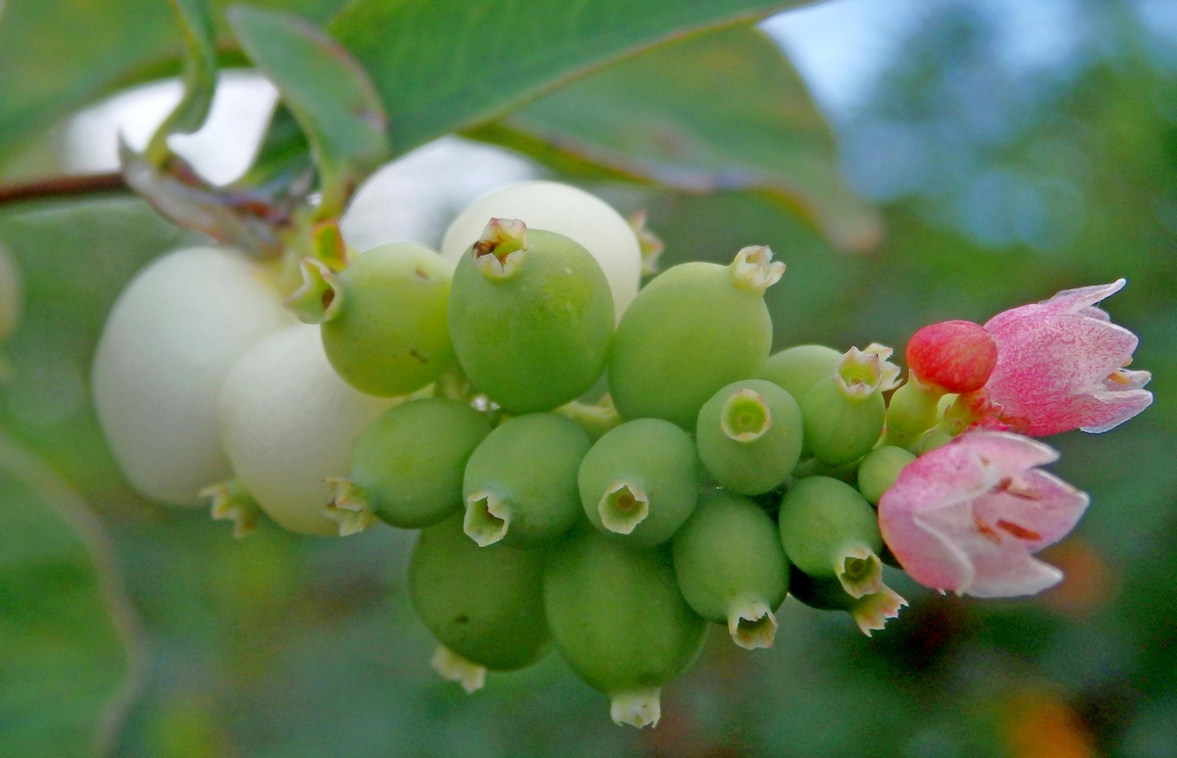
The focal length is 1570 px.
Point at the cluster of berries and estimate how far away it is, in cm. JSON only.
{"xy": [602, 436], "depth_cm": 6.4}
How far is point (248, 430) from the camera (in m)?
0.07
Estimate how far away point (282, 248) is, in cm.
8.2
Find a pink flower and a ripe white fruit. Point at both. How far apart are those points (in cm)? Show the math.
Pink flower: at (981, 516), depth ≈ 5.9 cm
Ripe white fruit: at (178, 365), depth ≈ 7.7 cm
Gap in the image plane ≈ 3.5 cm
Depth gap = 7.7 - 5.9 = 1.8 cm
Total distance = √(gap in the image plane² + depth gap²) = √(3.5² + 1.8²) = 3.9 cm
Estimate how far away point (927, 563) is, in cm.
5.8
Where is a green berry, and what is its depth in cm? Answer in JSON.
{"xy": [619, 621], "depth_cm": 6.4}
